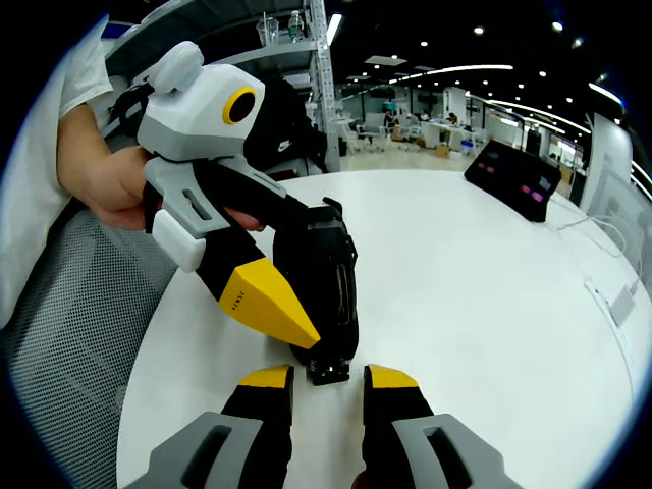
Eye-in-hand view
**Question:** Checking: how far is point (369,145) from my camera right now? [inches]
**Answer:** 154.9 inches.

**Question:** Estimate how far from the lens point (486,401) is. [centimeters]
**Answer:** 9.6 centimeters.

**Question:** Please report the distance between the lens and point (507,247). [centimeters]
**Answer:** 22.2 centimeters.

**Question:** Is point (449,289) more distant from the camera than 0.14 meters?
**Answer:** Yes.

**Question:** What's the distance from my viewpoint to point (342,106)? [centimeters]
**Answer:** 433.2 centimeters.

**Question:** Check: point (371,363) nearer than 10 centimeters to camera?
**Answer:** No.

